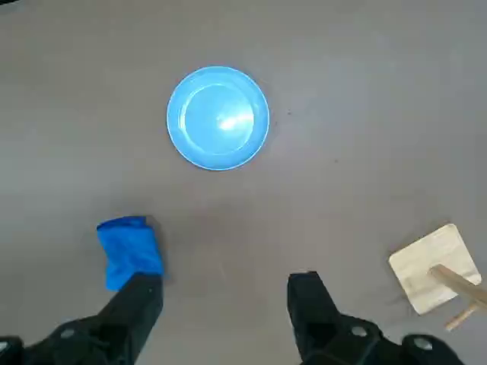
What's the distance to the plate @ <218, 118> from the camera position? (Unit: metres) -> 0.582
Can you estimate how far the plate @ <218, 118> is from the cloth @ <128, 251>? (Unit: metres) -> 0.323
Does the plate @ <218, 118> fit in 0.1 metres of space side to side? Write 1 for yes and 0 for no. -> 0
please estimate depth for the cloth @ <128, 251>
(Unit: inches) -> 23.4
